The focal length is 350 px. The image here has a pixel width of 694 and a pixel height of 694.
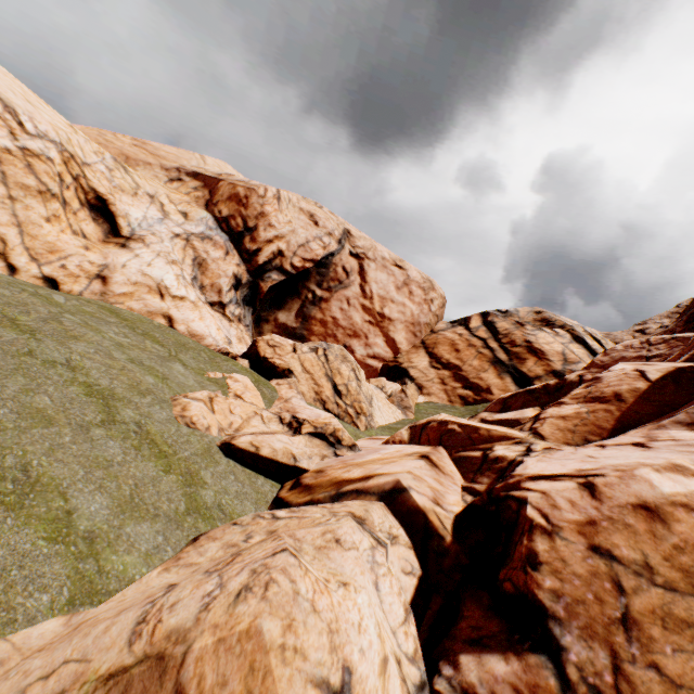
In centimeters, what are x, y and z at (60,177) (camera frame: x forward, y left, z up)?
(1905, 1574, 932)

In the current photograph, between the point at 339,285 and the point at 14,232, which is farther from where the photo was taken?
the point at 339,285

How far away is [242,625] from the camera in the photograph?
14.5ft

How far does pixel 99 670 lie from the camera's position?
169 inches

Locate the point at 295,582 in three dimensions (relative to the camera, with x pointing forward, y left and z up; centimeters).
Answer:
(516, 77, -350)

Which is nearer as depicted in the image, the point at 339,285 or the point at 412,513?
the point at 412,513

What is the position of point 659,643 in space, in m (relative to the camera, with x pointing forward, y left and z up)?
(5.10, -4.60, -4.36)

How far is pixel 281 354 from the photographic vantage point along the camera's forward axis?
71.9 ft

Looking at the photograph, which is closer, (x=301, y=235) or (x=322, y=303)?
(x=301, y=235)

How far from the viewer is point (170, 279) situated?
24000 mm

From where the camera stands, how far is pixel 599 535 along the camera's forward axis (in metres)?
6.16

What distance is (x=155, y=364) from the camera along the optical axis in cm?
1470

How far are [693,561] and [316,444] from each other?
10737 mm

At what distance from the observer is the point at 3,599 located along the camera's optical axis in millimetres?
5586

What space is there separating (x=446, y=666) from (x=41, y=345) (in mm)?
13750

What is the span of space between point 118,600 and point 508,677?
650 centimetres

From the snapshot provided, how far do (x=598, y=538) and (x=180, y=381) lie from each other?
47.1 feet

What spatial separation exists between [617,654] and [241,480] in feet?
30.9

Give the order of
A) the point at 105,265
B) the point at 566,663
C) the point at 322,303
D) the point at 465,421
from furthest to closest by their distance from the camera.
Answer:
1. the point at 322,303
2. the point at 105,265
3. the point at 465,421
4. the point at 566,663

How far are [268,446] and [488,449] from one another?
7.91 meters

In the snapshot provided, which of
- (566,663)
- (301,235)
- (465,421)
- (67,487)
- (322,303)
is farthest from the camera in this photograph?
(322,303)

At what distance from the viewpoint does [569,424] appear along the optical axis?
12.5 metres

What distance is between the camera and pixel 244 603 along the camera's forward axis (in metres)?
4.77
